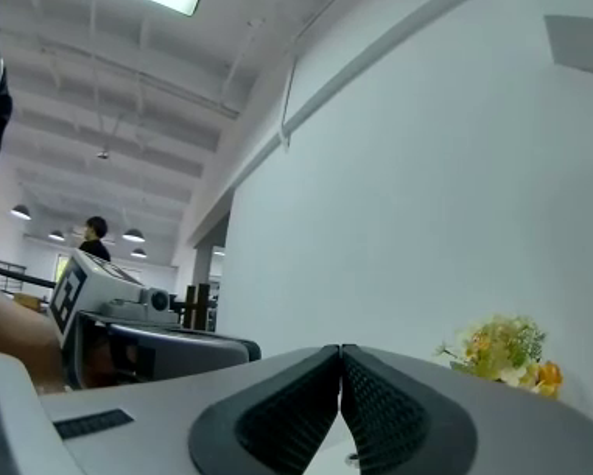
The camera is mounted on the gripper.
Estimate the distance from the camera to the spot at column 242, row 245. [m]
1.63 meters
The spot at column 254, row 179 — depth in m?
1.72 meters
What's the distance to the spot at column 475, row 77 from the camera position in m?
0.44 meters
Which one is more distant from the lens: the spot at column 459, row 223 or the spot at column 500, row 190?
the spot at column 459, row 223
Let me know the depth of the spot at column 206, row 58. [m]
2.17 meters
